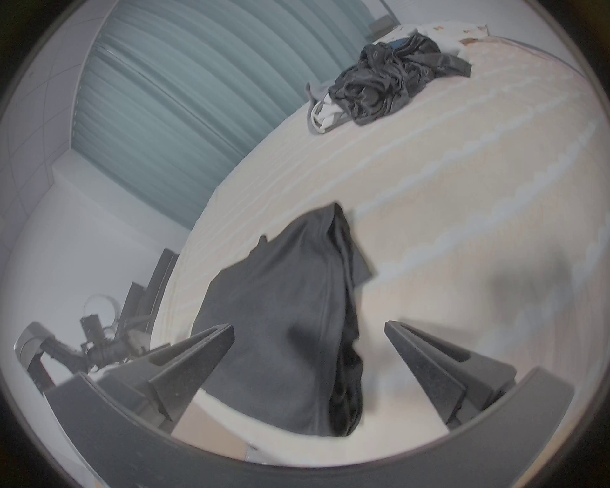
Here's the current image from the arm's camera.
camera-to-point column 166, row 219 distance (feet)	6.7
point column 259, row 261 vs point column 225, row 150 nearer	point column 259, row 261
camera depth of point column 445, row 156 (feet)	0.4
